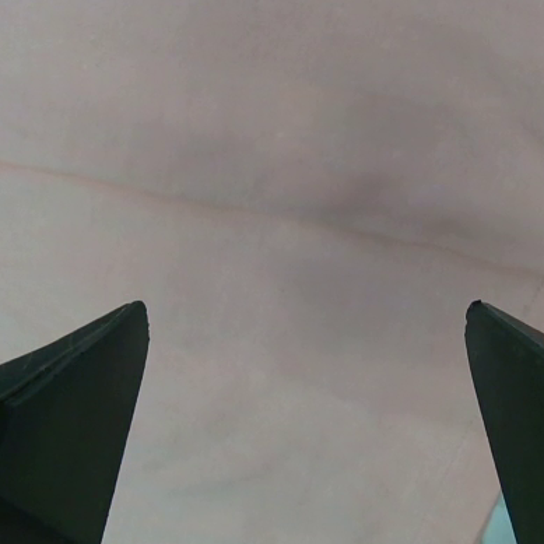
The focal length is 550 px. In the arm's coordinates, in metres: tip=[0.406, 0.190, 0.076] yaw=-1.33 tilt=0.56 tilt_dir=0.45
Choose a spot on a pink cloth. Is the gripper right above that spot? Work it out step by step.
Pink cloth: at (164, 106)
Spot straight below the gripper: (328, 243)
Error right in the image ≈ -0.059 m
Error up in the image ≈ 0.050 m
Image right, in the arm's axes = (cos(yaw), sin(yaw)) = (cos(-1.33), sin(-1.33)) = (0.238, -0.971)
Image up, in the arm's axes = (-sin(yaw), cos(yaw)) = (0.971, 0.238)
Move = error right * image right + error up * image up = -0.059 * (0.238, -0.971) + 0.050 * (0.971, 0.238) = (0.035, 0.069) m
Goal = tip + move = (0.406, 0.190) + (0.035, 0.069) = (0.441, 0.259) m
Length of the move = sqrt(0.035^2 + 0.069^2) = 0.077 m
Lined up (within 0.02 m)? 0.077 >= 0.02, so no
